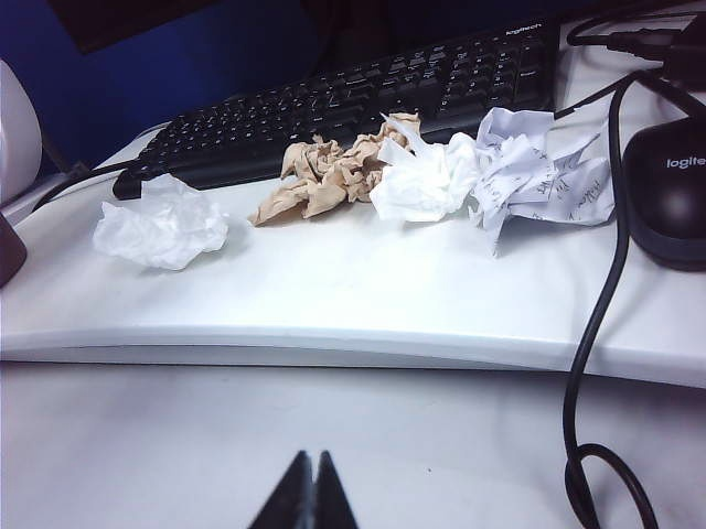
fingertips to the black mouse	182 mm
the black keyboard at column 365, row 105 lateral position vs fingertips	right by 6 mm
forward TCP travel left to the black keyboard	372 mm
